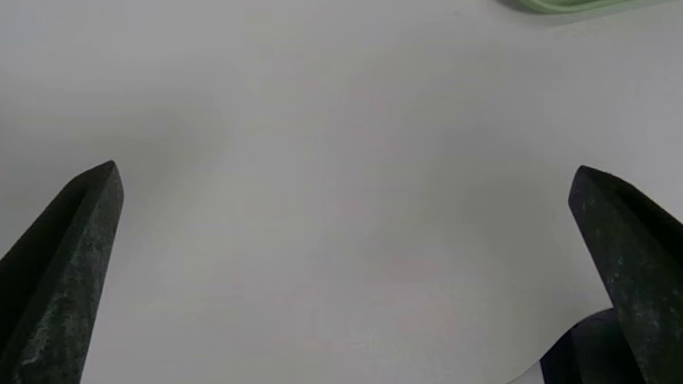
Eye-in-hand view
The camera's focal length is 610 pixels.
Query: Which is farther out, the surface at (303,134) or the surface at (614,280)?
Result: The surface at (303,134).
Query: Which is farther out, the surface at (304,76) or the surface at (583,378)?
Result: The surface at (583,378).
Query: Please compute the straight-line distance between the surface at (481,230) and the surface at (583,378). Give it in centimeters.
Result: 20.1 cm.
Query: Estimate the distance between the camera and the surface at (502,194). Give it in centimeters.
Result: 29.0 cm.
